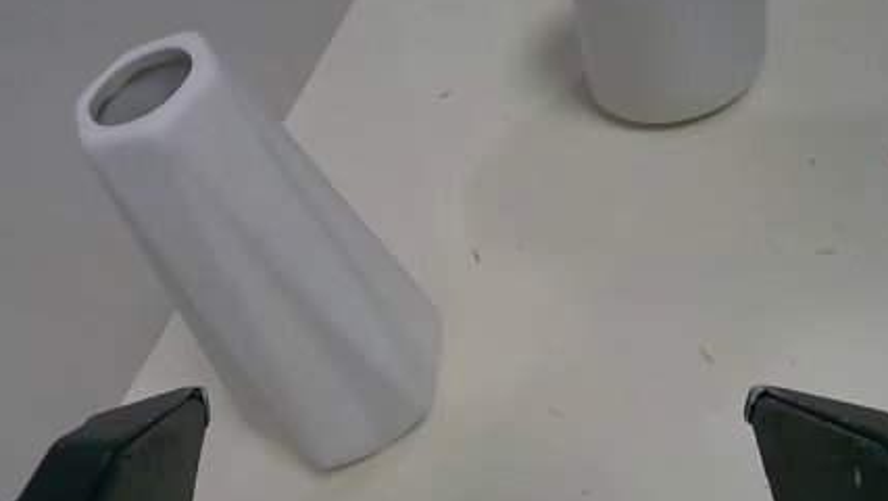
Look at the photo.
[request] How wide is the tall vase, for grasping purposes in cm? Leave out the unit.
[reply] 5.8
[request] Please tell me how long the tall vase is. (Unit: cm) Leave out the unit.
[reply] 15.2
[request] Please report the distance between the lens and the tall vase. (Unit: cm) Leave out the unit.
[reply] 23.5
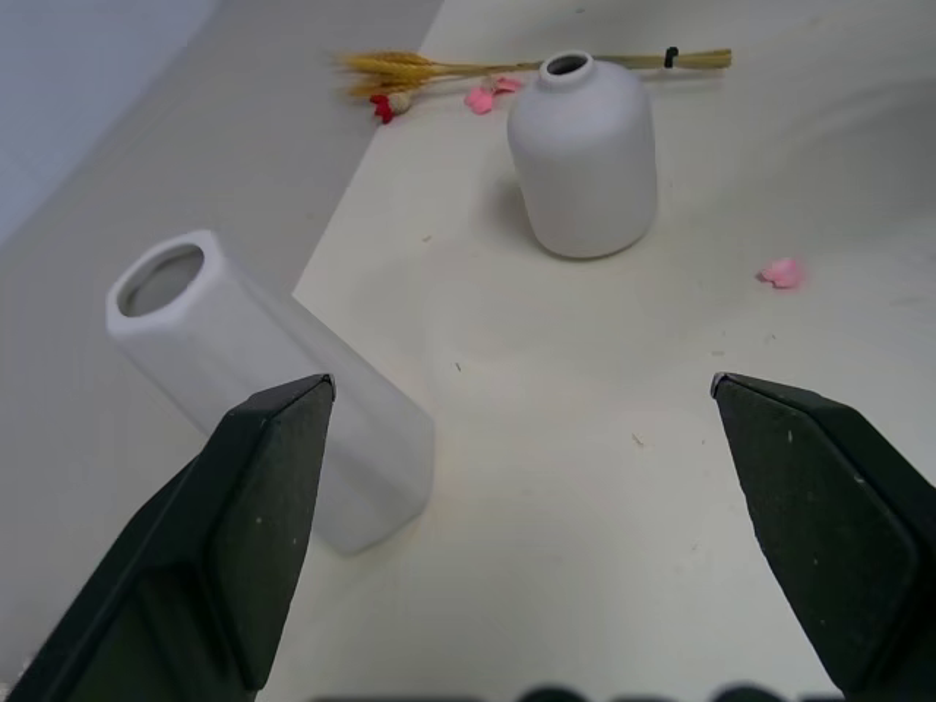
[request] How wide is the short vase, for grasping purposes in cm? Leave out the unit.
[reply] 7.1
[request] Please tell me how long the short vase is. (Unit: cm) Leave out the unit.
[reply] 10.2
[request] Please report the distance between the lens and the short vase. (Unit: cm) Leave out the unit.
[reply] 26.8
